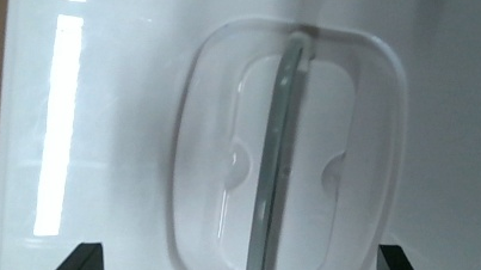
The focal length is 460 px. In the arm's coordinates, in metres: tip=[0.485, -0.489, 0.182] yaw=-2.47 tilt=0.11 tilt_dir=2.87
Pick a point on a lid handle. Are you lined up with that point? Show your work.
Lid handle: pixel (273, 196)
Where the gripper would land: (241, 201)
Gap right in the picture ≈ 0.015 m
Gap up in the picture ≈ 0.004 m
Picture right, in the arm's axes = (cos(yaw), sin(yaw)) = (cos(-2.47), sin(-2.47)) = (-0.783, -0.622)
Picture up, in the arm's axes = (-sin(yaw), cos(yaw)) = (0.622, -0.783)
Move = gap right × picture right + gap up × picture up = 0.015 × (-0.783, -0.622) + 0.004 × (0.622, -0.783) = (-0.009, -0.012) m
Target = tip + move = (0.485, -0.489) + (-0.009, -0.012) = (0.476, -0.501) m
Length of the move = √((-0.009)² + (-0.012)²) = 0.015 m
Lined up (within 0.02 m)? 0.015 < 0.02, so yes
